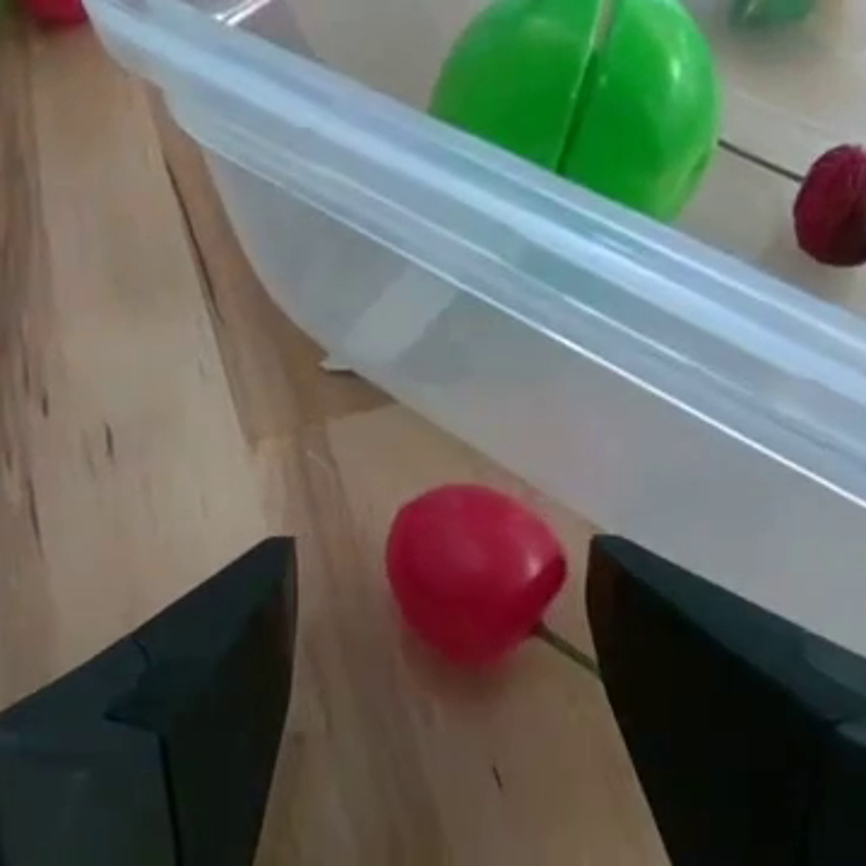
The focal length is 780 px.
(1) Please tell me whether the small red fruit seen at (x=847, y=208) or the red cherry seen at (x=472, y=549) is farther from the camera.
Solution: the small red fruit
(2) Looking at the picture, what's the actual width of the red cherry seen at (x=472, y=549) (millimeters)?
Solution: about 25mm
